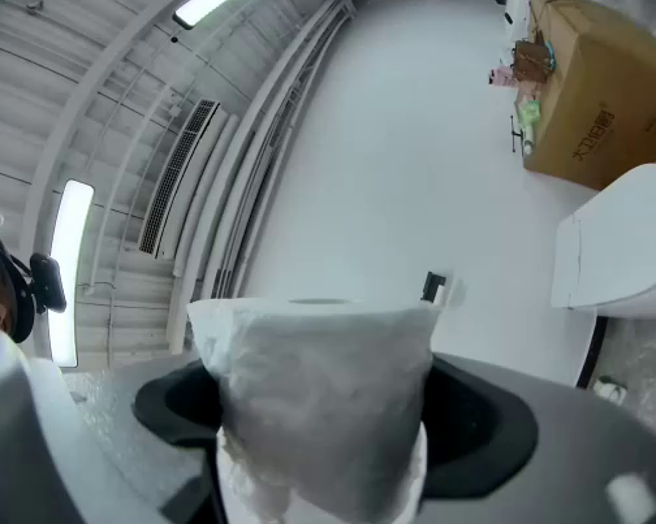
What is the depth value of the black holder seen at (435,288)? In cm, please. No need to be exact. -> The black holder seen at (435,288) sits about 102 cm away.
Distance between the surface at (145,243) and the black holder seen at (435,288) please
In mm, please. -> Around 1988 mm, point to point.
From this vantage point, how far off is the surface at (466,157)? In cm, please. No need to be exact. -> 102 cm or so.
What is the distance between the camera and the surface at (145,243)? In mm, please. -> It's 1142 mm away.
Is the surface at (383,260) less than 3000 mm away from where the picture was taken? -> Yes.
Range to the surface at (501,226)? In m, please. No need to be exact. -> Looks like 0.88 m.
